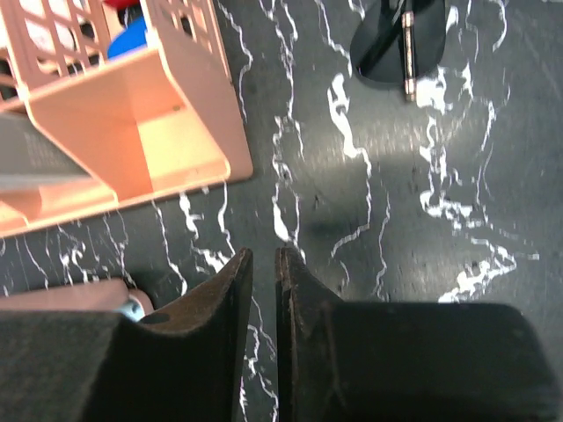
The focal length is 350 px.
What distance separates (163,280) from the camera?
0.273m

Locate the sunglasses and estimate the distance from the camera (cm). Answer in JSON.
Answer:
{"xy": [395, 40], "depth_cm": 20.7}

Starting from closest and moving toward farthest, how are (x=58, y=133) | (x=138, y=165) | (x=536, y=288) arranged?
1. (x=58, y=133)
2. (x=536, y=288)
3. (x=138, y=165)

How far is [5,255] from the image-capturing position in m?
0.310

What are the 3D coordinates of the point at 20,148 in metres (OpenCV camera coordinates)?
(-0.134, -0.034, 0.175)

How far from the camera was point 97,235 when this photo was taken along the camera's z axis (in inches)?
11.14

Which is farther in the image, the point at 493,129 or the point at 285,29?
the point at 285,29

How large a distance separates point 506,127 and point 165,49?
0.631 feet

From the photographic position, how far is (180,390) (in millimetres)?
56

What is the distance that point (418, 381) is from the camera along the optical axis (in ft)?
0.098

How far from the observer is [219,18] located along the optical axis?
0.773 ft

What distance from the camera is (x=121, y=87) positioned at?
0.614ft

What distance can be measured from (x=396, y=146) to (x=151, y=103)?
0.160 m

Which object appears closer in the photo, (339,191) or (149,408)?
(149,408)

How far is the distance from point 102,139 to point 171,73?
0.303ft

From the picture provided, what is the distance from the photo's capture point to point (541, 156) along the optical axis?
20.0 cm

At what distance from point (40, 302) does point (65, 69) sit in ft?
0.538

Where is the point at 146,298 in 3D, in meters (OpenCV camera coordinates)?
(-0.107, 0.067, 0.273)
